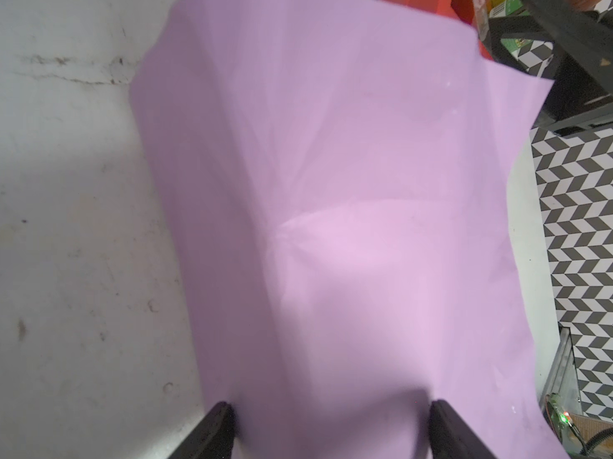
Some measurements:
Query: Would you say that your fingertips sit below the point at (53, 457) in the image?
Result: No.
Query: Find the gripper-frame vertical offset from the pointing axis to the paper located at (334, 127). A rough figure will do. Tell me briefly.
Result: It's 8 centimetres up.
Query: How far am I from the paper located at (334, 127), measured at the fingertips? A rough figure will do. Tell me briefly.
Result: The paper located at (334, 127) is 8 centimetres away.
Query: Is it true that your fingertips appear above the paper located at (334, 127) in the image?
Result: No.
